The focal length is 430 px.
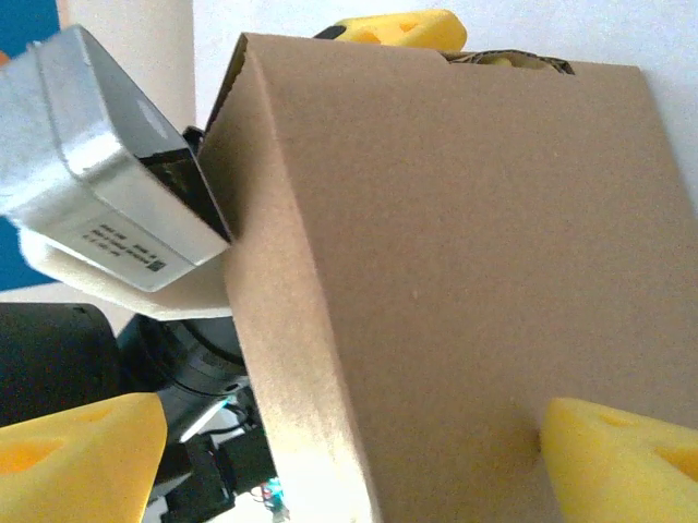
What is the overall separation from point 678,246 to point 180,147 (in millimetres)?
157

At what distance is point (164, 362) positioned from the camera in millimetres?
161

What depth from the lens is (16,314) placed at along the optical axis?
0.133m

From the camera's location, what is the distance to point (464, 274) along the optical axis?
0.314ft

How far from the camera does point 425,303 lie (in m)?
0.090

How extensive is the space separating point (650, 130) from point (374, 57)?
0.374ft

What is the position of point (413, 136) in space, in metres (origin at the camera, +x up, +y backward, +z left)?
(0.028, -0.097, -0.015)

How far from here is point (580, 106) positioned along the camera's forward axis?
0.424 feet

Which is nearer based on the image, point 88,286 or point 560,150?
point 88,286

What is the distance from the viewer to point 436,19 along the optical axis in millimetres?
126

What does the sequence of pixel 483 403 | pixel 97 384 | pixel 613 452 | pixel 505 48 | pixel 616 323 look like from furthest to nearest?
1. pixel 505 48
2. pixel 97 384
3. pixel 616 323
4. pixel 483 403
5. pixel 613 452

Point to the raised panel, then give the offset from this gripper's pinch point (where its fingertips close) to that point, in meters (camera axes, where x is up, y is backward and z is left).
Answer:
(458, 251), offset (0.036, -0.002, -0.024)

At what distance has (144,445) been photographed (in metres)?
0.086

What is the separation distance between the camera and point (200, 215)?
89 mm

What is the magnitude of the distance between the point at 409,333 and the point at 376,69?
0.059 meters

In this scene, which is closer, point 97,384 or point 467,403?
point 467,403

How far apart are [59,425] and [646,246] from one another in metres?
0.157

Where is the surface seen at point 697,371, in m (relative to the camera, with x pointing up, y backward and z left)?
(-0.034, -0.130, -0.107)
